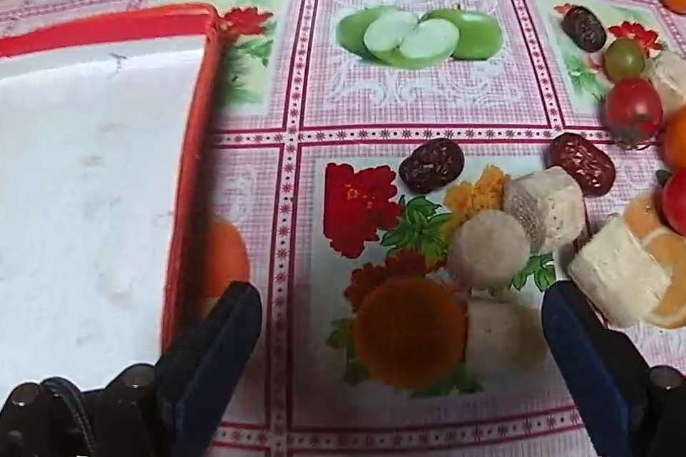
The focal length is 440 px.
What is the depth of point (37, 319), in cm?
13.1
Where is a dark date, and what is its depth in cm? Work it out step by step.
Location: (435, 165)
Endpoints: (402, 180), (462, 150)
Span in pixels = sqrt((462 - 402)^2 + (180 - 150)^2) = 67 px
Actual span ≈ 2.6 cm
Depth = focal length * actual span / span in pixels = 440 * 2.6 / 67 = 17.1 cm
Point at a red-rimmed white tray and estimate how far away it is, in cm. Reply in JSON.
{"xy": [35, 252], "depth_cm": 14.6}
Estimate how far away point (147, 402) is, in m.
0.064
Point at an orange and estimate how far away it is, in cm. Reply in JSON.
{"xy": [677, 309], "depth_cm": 15.6}
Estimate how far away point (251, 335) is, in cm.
10.4
